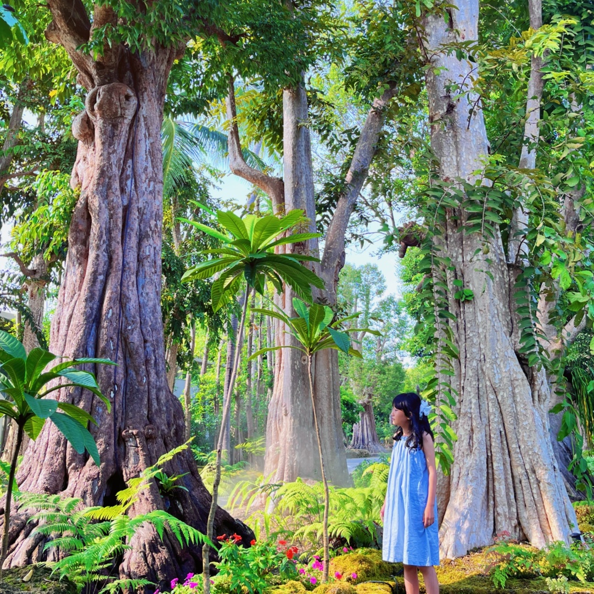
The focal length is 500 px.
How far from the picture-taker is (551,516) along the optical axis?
410 centimetres

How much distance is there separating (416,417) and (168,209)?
1307 cm

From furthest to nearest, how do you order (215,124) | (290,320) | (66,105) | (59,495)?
(215,124) → (66,105) → (59,495) → (290,320)

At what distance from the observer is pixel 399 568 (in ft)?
13.3

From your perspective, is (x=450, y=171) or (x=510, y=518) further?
(x=450, y=171)

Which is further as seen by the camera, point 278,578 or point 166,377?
point 166,377

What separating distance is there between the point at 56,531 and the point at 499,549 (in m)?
3.10

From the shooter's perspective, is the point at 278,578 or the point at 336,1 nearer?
the point at 278,578

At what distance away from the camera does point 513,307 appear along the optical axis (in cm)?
486

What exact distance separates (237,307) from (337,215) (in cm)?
489

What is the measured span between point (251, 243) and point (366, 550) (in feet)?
9.82

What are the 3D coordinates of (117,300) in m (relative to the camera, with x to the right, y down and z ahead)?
(-1.76, 0.03, 4.96)

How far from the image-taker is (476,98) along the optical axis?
578 centimetres

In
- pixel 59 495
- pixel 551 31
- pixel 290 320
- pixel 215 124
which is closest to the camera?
pixel 290 320

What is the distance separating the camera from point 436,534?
3.22 metres

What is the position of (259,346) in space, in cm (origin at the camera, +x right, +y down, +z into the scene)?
(-164, 221, 2238)

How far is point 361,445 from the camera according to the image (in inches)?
1019

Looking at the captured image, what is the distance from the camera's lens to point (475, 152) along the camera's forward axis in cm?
529

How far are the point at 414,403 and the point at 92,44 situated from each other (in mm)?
4875

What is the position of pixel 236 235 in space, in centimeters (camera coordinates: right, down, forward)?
(-36, -37, 304)

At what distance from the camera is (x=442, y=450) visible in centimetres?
411

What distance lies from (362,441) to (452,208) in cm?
2256

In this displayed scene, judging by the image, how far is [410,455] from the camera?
3332mm
